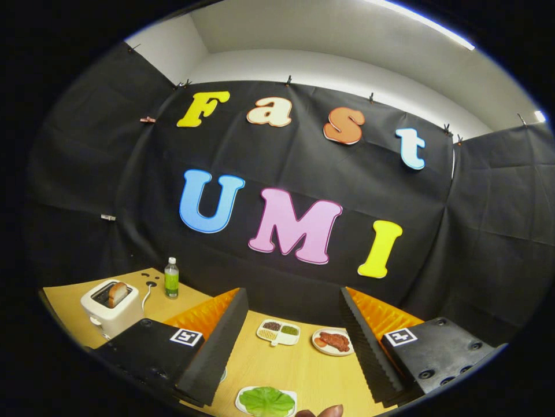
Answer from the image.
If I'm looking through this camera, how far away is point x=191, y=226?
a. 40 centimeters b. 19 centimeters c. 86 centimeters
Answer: c. 86 centimeters
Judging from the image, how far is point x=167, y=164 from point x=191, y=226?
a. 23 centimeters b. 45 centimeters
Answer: b. 45 centimeters
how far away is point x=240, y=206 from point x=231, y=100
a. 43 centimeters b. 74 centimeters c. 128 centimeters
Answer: b. 74 centimeters
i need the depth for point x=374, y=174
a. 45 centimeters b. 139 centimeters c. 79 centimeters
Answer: c. 79 centimeters
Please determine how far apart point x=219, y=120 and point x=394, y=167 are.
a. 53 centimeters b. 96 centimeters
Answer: b. 96 centimeters
